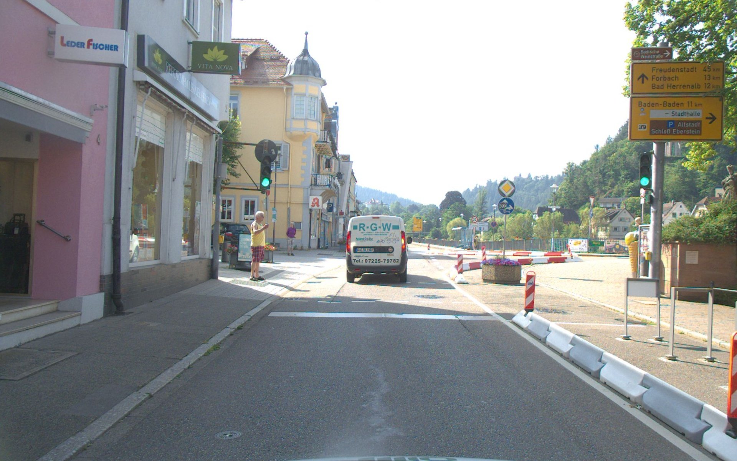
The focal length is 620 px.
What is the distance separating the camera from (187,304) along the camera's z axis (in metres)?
11.1

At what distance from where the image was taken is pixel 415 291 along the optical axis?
15.1 m

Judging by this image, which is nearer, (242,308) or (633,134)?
(242,308)

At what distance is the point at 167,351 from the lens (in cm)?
714

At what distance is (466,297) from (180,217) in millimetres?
6387

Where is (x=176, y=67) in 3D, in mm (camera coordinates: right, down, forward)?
(-3810, -2917, 11940)

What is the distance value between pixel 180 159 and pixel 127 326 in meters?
4.94

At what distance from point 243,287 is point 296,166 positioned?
89.8 feet

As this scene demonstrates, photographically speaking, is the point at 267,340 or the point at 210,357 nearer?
the point at 210,357

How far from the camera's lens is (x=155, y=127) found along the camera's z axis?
38.3ft

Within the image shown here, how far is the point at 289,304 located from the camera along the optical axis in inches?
479

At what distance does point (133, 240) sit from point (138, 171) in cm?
142

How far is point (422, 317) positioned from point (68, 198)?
223 inches

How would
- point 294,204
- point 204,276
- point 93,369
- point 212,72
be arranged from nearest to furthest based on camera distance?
point 93,369 < point 212,72 < point 204,276 < point 294,204

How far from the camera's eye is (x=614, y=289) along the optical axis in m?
16.3

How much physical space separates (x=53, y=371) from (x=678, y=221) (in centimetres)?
1496

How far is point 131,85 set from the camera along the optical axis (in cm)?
1010

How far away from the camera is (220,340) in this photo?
811cm

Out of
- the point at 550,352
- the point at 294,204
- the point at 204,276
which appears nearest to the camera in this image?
the point at 550,352

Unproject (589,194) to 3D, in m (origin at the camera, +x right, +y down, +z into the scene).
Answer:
(13.64, -1.98, 39.33)

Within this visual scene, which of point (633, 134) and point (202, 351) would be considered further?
point (633, 134)

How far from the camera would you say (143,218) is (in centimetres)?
1184

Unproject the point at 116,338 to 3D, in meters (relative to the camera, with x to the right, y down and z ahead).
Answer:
(-3.21, 1.32, 7.70)
